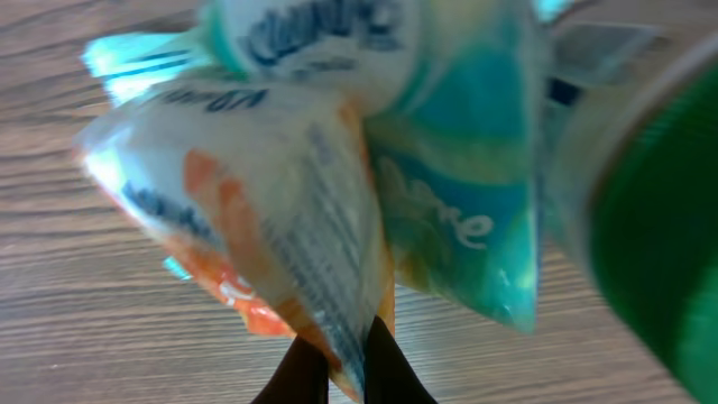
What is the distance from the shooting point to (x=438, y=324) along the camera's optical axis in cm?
16.3

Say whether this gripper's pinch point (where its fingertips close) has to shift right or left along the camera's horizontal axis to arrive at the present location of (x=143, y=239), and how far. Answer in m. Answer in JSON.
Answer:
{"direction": "left", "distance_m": 0.083}

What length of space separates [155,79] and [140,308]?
0.103 meters

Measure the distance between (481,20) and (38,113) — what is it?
142 mm

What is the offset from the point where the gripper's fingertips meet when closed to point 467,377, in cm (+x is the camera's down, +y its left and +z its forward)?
(5.3, -5.6, 8.5)

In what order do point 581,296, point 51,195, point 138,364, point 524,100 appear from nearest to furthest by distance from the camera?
point 524,100 → point 51,195 → point 581,296 → point 138,364

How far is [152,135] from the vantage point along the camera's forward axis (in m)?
0.076

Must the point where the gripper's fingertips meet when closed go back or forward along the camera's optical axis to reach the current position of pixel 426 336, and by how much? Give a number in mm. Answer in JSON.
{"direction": "forward", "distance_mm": 72}

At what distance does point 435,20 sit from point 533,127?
0.131 ft

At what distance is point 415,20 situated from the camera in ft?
0.326

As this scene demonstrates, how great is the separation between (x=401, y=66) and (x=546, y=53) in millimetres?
40

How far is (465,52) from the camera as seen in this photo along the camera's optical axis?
10.0cm

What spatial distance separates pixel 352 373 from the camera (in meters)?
0.075

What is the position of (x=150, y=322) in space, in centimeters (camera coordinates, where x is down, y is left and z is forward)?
(5.5, 9.2, 16.3)

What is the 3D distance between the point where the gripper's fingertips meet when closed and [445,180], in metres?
0.050

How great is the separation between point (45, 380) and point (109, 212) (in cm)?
11.5

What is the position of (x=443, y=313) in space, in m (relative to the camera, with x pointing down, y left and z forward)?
(0.050, -0.039, 0.160)

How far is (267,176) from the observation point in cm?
6.9

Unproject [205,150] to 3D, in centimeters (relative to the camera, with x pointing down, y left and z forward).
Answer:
(-1.0, 2.9, 7.1)

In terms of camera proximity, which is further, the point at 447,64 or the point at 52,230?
the point at 52,230

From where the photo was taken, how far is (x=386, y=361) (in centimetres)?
6.7

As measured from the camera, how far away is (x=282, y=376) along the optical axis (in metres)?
0.063

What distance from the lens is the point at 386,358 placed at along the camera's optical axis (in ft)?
0.225

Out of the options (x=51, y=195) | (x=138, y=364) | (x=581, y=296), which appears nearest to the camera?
(x=51, y=195)

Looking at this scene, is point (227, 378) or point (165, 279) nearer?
point (165, 279)

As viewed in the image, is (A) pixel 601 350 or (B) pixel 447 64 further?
(A) pixel 601 350

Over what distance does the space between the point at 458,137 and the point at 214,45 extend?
0.248 feet
